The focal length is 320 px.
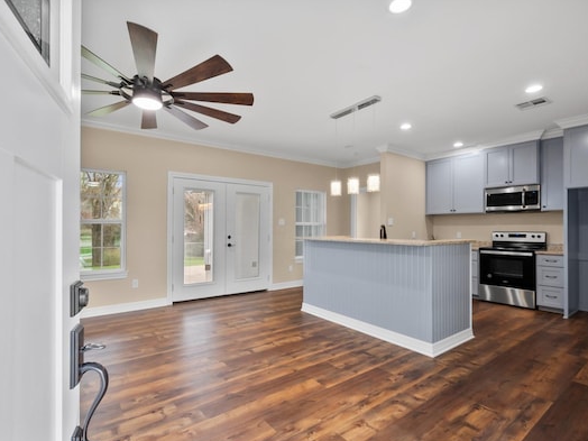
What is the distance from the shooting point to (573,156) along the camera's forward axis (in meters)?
4.40

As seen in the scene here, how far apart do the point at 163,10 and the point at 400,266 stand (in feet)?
9.70

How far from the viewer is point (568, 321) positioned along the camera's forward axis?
165 inches

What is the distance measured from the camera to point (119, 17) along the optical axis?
222 centimetres

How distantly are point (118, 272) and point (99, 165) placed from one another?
1465 millimetres

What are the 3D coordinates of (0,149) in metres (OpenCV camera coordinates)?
(-0.34, -0.08, 0.36)

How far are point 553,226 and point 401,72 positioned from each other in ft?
12.8

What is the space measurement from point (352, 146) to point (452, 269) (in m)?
3.05

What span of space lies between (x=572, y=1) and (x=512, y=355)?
9.31ft

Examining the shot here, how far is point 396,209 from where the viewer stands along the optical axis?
5675 mm

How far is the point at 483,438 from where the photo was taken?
1883 millimetres

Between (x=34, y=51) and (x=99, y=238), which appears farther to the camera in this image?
(x=99, y=238)

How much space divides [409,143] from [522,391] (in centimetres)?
394

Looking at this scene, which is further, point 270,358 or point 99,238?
point 99,238

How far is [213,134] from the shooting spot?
4828mm

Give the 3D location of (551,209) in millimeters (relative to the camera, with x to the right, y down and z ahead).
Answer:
(3764, -159, 4851)

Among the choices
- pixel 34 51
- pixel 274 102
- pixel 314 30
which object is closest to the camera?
pixel 34 51

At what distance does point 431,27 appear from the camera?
2385mm

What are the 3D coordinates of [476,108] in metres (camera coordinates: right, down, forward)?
(2.16, -1.33, 3.93)

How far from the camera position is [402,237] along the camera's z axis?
229 inches

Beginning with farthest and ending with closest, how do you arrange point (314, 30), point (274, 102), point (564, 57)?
point (274, 102) > point (564, 57) > point (314, 30)

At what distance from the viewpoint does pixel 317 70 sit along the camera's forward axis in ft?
9.77
